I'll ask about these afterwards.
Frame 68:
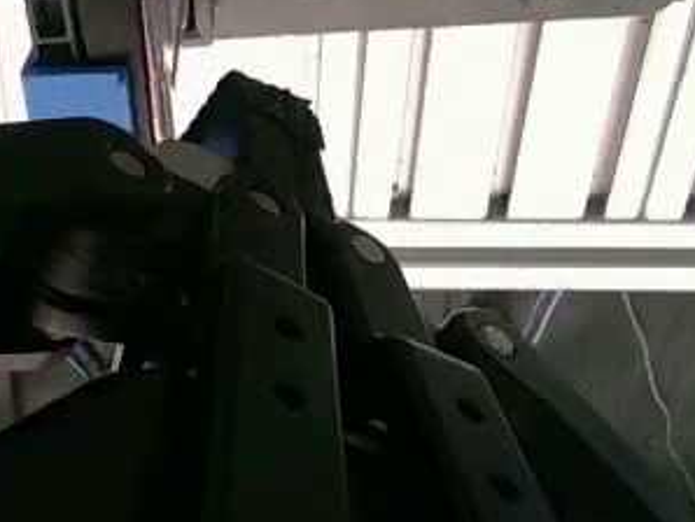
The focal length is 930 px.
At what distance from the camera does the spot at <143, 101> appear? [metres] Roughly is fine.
roughly 0.18 m
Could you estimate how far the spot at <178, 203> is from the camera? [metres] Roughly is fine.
roughly 0.11 m
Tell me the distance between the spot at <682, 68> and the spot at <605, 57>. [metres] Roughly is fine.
roughly 0.03 m
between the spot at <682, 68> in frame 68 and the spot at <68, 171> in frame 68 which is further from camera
the spot at <682, 68> in frame 68
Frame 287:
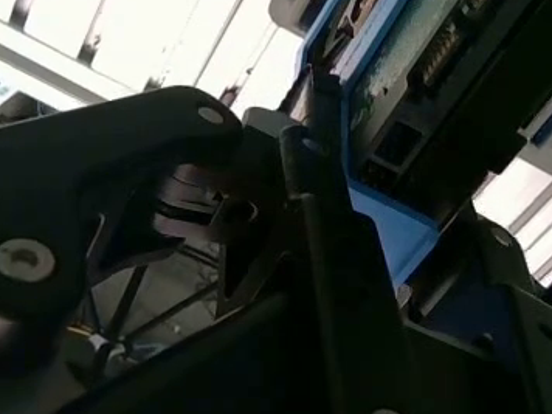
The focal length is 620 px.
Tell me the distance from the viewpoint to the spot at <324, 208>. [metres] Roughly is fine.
roughly 0.10 m
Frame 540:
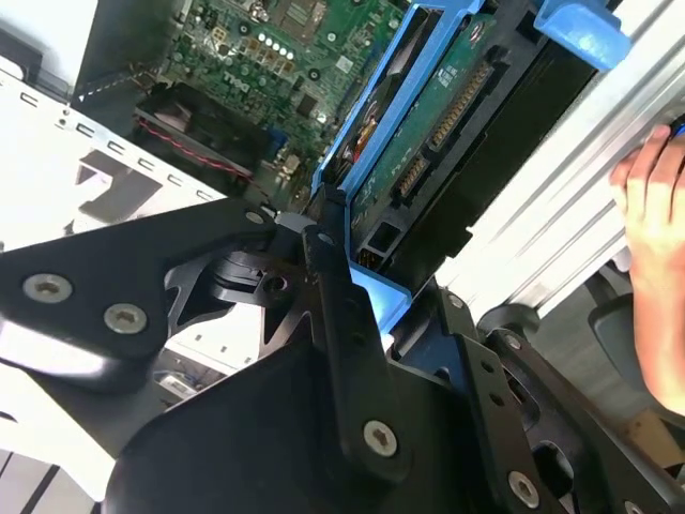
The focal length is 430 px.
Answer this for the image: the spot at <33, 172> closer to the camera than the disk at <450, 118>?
no
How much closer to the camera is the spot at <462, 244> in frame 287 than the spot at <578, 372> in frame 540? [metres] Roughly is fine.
1.67 m
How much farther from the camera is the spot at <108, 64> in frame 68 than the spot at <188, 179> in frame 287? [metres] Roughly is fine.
0.06 m
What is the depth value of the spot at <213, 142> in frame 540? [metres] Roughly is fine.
roughly 0.32 m
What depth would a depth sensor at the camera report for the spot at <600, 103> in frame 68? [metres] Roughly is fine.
roughly 0.37 m
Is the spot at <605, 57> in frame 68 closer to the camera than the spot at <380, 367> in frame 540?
no
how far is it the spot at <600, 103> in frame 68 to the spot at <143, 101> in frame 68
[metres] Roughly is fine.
roughly 0.24 m
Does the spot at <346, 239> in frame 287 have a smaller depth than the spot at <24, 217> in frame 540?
yes
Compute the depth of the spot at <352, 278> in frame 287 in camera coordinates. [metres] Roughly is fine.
roughly 0.08 m
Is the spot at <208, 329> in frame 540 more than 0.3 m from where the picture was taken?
yes
